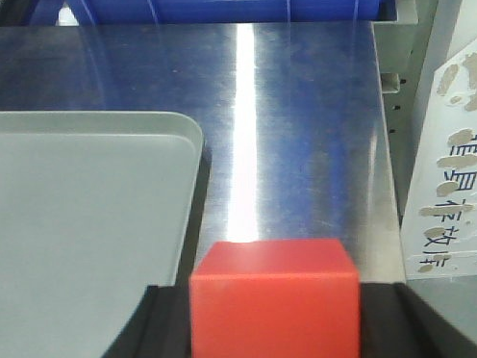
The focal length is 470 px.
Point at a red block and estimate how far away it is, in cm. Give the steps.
Position in the image: (276, 302)
Opposite edges: (192, 336), (358, 336)
Size in the image = 358 - 192 = 166 px
Physical size ≈ 3.2 cm
Depth = focal length * physical size / size in the image = 470 * 3.2 / 166 = 9.1 cm
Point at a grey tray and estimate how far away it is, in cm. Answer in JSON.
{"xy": [79, 196], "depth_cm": 34.0}
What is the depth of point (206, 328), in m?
0.091
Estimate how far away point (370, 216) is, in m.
0.322
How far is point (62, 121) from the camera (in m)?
0.373
